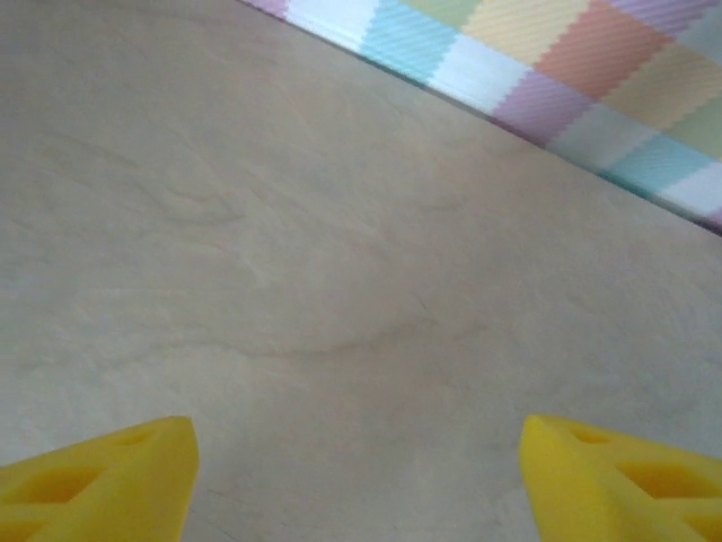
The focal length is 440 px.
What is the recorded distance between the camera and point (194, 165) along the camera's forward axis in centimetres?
39.9

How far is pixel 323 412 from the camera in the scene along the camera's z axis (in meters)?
0.368

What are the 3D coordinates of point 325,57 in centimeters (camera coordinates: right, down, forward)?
(-3.2, -23.7, 48.5)

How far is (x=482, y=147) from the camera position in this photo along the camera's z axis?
517mm

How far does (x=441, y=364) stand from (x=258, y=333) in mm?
171

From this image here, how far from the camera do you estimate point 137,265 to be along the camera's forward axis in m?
0.358

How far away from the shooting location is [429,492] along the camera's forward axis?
37.5 centimetres

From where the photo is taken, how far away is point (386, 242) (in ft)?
1.433

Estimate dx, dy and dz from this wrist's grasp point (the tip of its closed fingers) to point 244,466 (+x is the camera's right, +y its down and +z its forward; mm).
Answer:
(-85, 114, 244)

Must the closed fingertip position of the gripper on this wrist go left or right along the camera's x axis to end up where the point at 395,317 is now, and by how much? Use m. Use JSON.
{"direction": "right", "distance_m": 0.037}

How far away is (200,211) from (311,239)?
10.2 centimetres

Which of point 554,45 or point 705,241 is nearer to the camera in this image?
point 554,45

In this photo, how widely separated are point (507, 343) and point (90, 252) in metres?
0.386

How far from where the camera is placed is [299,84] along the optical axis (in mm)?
463

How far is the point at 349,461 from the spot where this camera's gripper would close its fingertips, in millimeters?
295

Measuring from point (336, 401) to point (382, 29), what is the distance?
381 millimetres

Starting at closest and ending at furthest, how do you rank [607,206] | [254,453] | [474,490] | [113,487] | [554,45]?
[113,487]
[254,453]
[474,490]
[554,45]
[607,206]

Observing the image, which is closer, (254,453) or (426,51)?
(254,453)

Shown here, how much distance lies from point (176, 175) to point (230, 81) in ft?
0.390

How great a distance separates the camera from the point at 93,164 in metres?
0.371

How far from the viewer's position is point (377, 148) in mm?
469

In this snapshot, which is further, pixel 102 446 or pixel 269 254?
pixel 269 254

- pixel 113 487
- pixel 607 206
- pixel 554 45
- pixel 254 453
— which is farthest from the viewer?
pixel 607 206

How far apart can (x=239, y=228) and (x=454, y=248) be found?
21.6cm

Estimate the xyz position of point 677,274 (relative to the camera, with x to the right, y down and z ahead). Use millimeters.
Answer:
(410, 3, 556)

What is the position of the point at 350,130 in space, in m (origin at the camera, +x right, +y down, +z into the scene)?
(-0.004, -0.149, 0.465)

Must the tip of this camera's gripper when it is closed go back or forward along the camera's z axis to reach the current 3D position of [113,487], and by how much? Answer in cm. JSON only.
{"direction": "back", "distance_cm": 2.8}
